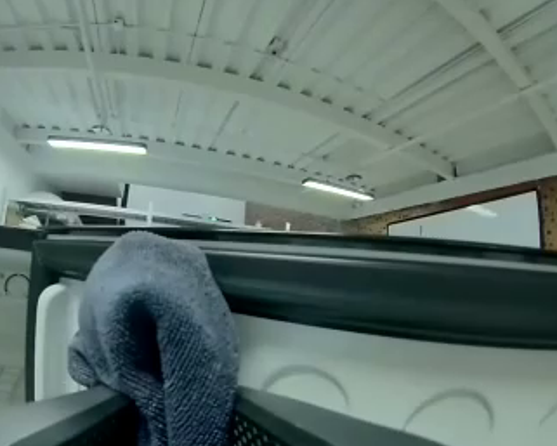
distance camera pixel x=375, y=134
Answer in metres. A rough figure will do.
About 3.0 m.

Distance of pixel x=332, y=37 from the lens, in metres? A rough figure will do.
About 1.8 m.

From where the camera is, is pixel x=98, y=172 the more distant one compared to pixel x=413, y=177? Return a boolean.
False

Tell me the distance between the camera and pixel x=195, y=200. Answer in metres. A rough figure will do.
About 3.9 m.

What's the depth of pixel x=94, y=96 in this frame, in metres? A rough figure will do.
About 2.2 m.

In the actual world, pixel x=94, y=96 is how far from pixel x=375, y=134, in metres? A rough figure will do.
About 3.1 m.

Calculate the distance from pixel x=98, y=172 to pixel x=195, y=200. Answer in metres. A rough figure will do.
About 1.5 m.

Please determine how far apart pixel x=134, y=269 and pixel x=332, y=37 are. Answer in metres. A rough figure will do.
About 2.3 m.

